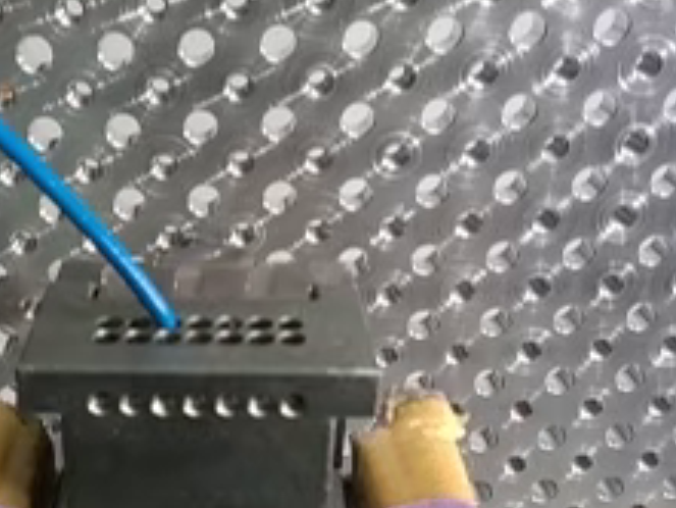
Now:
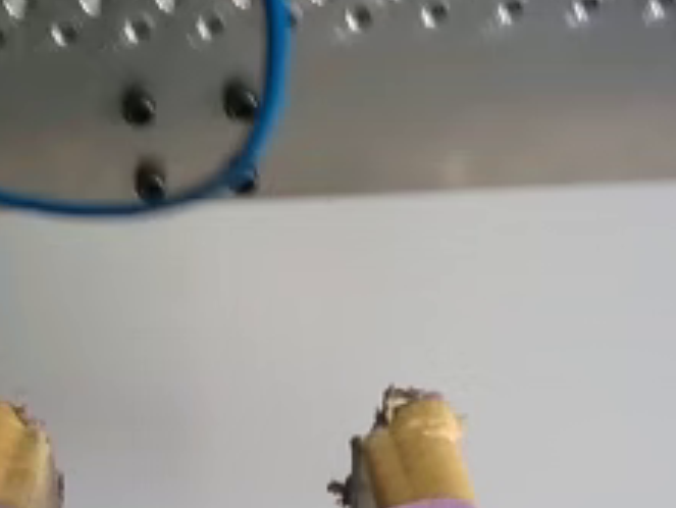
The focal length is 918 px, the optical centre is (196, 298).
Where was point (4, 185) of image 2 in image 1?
out of view
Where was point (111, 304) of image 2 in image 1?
out of view
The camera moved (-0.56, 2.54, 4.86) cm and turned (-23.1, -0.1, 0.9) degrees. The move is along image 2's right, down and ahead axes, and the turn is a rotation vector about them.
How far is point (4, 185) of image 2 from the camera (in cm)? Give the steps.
Same point in image 1: out of view, so can't triangulate
Depth ≈ 29.8 cm
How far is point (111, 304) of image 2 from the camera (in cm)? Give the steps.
Same point in image 1: out of view, so can't triangulate
Depth ≈ 54.8 cm
